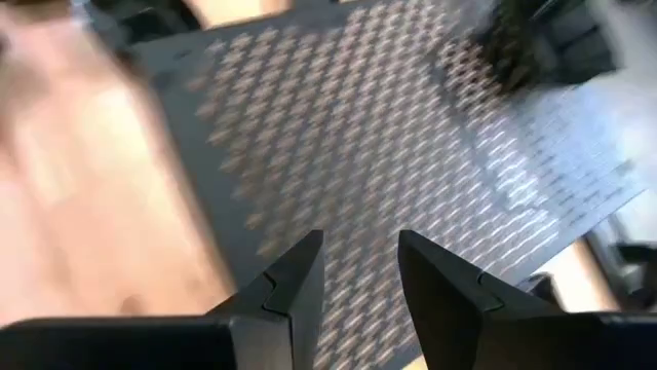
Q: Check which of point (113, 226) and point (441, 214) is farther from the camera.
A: Point (113, 226).
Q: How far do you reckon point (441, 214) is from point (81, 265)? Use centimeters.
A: Around 27.5 centimeters.
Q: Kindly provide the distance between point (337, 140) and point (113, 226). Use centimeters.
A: Around 20.6 centimeters.
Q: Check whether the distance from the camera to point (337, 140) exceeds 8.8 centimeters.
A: Yep.
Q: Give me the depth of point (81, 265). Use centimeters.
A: Around 25.9 centimeters.
